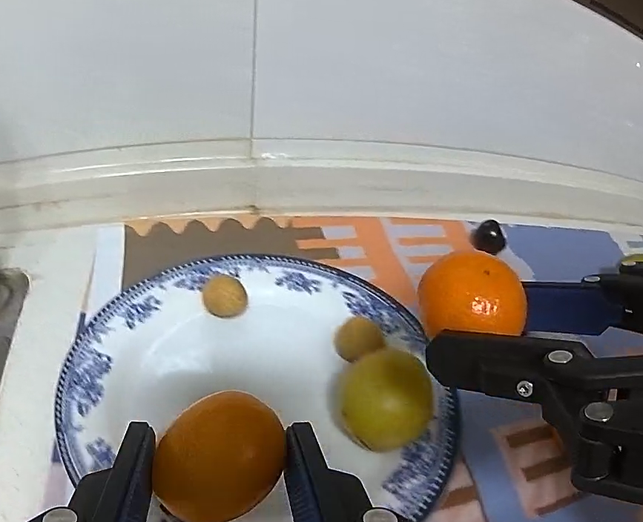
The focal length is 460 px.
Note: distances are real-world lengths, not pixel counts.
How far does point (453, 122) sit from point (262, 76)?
183mm

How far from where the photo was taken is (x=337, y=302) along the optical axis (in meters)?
0.29

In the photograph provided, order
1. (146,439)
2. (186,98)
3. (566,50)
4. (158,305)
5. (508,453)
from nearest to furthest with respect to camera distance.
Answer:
(146,439) → (508,453) → (158,305) → (186,98) → (566,50)

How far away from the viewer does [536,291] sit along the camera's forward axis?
157 millimetres

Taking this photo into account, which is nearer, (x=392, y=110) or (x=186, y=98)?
(x=186, y=98)

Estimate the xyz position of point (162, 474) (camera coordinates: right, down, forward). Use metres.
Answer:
(-0.037, 0.052, 0.097)

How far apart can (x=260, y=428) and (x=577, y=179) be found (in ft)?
1.69

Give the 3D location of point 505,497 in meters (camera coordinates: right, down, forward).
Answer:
(0.106, 0.120, 0.208)

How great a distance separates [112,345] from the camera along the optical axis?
9.26 inches

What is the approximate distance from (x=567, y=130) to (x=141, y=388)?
489mm

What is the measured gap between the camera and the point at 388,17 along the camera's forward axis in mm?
331

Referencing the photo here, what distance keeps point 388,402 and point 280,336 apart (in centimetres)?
9.4

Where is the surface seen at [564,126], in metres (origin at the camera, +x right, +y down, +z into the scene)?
(0.274, -0.153, 0.440)

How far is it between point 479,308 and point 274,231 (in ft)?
0.78

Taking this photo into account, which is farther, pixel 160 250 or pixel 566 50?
pixel 566 50

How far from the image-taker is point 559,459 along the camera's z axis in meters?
0.23

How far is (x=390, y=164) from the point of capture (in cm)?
40.7

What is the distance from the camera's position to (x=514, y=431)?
0.799 ft

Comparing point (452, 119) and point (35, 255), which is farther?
point (452, 119)

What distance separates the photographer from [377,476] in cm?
20.1

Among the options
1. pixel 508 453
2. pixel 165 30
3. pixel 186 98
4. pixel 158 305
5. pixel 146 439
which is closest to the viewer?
pixel 146 439

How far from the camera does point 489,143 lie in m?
0.43

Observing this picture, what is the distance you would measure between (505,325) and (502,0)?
1.116 feet
